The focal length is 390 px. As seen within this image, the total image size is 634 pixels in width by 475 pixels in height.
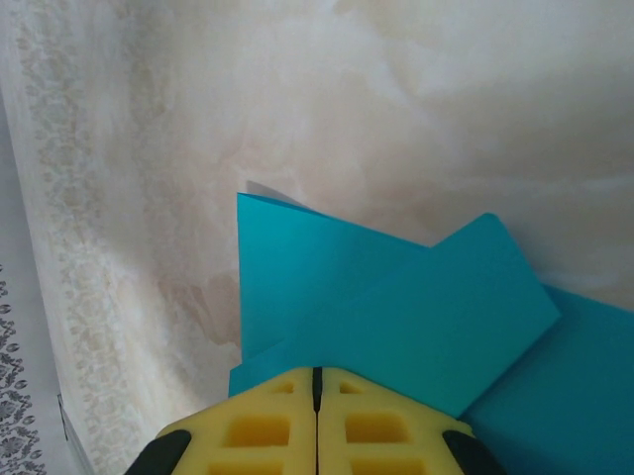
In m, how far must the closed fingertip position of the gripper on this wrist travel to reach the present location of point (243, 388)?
0.035

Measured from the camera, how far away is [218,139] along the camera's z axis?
11.5 centimetres

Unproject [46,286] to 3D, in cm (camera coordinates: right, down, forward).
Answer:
(-33.5, 5.5, 47.7)

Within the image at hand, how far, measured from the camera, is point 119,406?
28.3cm

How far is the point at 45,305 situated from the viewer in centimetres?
52.1

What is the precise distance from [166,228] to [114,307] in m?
0.118

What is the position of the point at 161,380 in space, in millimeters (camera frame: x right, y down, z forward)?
(-79, 71, 197)

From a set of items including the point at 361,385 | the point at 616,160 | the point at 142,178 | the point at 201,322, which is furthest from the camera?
the point at 142,178

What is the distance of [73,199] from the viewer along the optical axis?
0.276 meters

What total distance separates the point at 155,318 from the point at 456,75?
6.85 inches

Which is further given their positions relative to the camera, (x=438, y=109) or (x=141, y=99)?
(x=141, y=99)

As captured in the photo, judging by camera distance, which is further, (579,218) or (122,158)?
(122,158)

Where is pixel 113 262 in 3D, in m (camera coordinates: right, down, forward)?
(-0.119, 0.012, 0.227)

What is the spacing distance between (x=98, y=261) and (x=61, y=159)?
0.092 meters

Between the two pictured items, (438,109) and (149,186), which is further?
(149,186)

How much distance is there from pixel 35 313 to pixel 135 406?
1.419ft

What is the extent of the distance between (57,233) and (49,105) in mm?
117

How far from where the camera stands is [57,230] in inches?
13.61

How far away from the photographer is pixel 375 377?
81mm

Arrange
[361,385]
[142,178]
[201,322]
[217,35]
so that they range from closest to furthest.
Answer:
1. [361,385]
2. [217,35]
3. [201,322]
4. [142,178]

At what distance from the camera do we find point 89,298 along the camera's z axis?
29.5 cm

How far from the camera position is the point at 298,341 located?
0.327 feet

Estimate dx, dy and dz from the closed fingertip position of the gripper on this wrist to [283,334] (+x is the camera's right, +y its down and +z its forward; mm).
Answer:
(-10, -10, 12)

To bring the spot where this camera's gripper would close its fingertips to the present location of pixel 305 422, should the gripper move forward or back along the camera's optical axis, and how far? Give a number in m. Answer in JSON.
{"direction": "back", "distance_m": 0.028}

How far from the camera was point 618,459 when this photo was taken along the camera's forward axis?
5.2 centimetres

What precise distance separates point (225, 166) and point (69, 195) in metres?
0.231

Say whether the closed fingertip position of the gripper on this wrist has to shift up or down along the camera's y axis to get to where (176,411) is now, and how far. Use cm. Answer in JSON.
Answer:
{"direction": "down", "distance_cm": 4.7}
